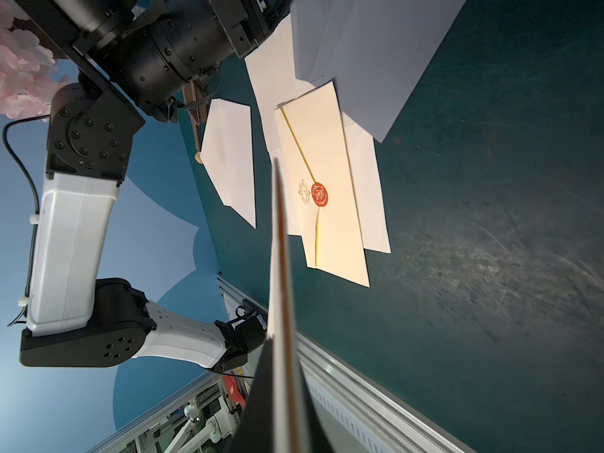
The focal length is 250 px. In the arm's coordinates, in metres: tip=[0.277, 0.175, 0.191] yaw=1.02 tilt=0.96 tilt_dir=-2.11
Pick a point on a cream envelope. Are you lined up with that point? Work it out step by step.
Cream envelope: at (319, 184)
Spot straight below the gripper: (478, 216)
Gap right in the picture ≈ -0.161 m
Gap up in the picture ≈ -0.028 m, ignoring height (the point only appears above the landing spot because of the viewpoint)
Picture right, in the arm's axes = (cos(yaw), sin(yaw)) = (cos(1.02), sin(1.02)) = (0.523, 0.852)
Picture up, in the arm's axes = (-sin(yaw), cos(yaw)) = (-0.852, 0.523)
Move = gap right × picture right + gap up × picture up = -0.161 × (0.523, 0.852) + (-0.028) × (-0.852, 0.523) = (-0.060, -0.152) m
Goal = tip + move = (0.277, 0.175) + (-0.060, -0.152) = (0.217, 0.023) m
Length of the move = √((-0.060)² + (-0.152)²) = 0.163 m
Lined up (within 0.02 m)? 0.163 ≥ 0.02, so no
